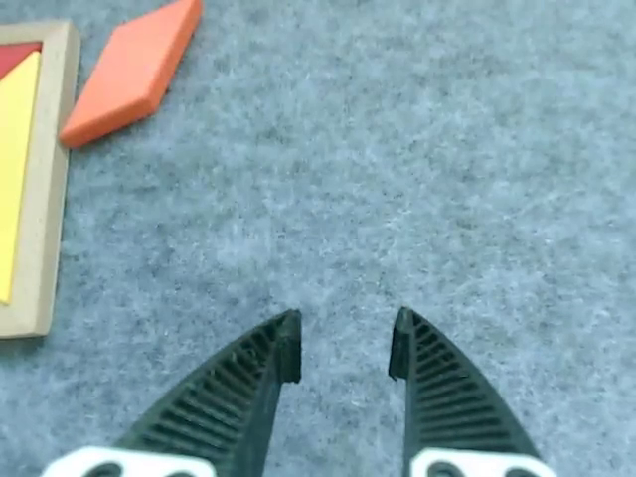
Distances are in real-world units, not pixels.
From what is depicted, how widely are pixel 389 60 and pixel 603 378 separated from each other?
0.131 metres

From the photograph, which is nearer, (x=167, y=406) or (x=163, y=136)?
(x=167, y=406)

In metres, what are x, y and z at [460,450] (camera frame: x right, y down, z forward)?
(0.023, 0.037, 0.079)

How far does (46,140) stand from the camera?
159 mm

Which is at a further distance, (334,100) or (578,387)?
(334,100)

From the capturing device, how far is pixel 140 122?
0.554 ft

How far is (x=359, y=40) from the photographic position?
0.571 feet

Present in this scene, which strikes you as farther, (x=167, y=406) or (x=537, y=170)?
(x=537, y=170)

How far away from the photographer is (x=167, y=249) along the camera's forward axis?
0.155 metres

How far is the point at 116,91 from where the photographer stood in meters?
0.162

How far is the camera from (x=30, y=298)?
0.144 meters

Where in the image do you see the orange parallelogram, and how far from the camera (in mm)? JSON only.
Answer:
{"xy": [132, 68], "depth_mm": 165}

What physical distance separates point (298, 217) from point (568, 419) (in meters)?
0.105

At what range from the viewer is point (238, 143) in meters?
0.165

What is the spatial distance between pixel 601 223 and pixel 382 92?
0.088m

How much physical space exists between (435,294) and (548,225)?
0.045 m

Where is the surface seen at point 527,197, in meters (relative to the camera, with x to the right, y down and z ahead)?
(0.067, -0.014, 0.153)

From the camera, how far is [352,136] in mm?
163
